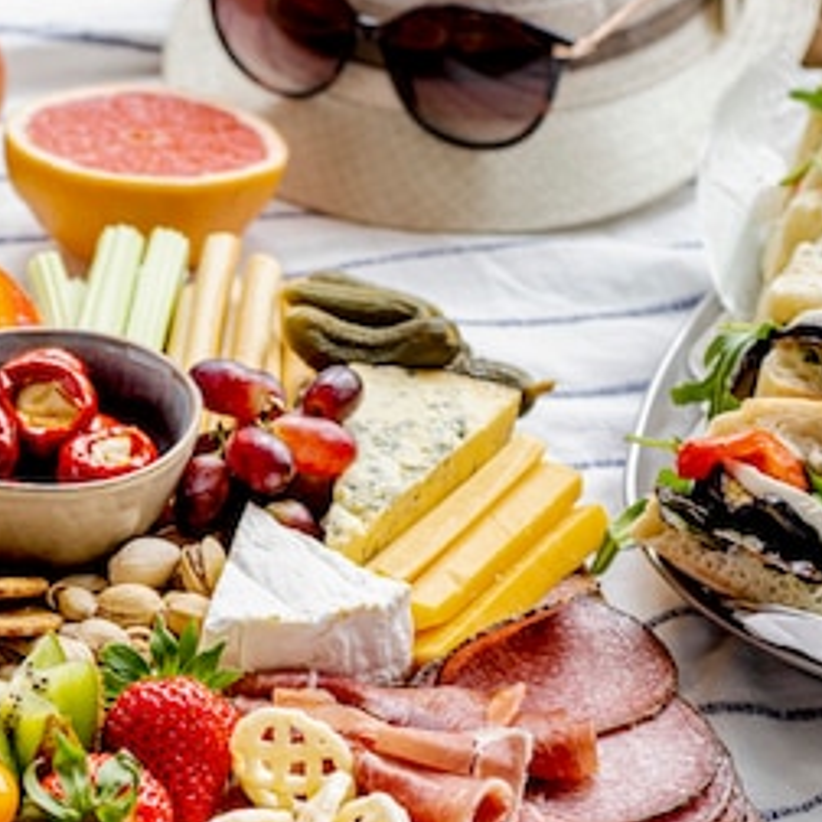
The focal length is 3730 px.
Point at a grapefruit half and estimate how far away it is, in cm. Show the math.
Location: (141, 164)
Endpoints: (4, 158), (285, 167)
Size in the image = √((285 − 4)² + (167 − 158)²) = 281 px
Real size ≈ 10.4 cm
Depth = focal length × real size ÷ size in the image = 3730 × 10.4 ÷ 281 = 138.0 cm
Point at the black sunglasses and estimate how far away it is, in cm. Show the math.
Location: (428, 40)
Endpoints: (220, 34), (676, 27)
Size in the image = √((676 − 220)² + (34 − 27)²) = 456 px
Real size ≈ 17.5 cm
Depth = focal length × real size ÷ size in the image = 3730 × 17.5 ÷ 456 = 143.1 cm
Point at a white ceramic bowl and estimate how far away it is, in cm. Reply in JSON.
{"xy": [47, 503], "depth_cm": 117.7}
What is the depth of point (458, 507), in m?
1.24
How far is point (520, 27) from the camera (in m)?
1.41
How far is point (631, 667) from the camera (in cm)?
117.9
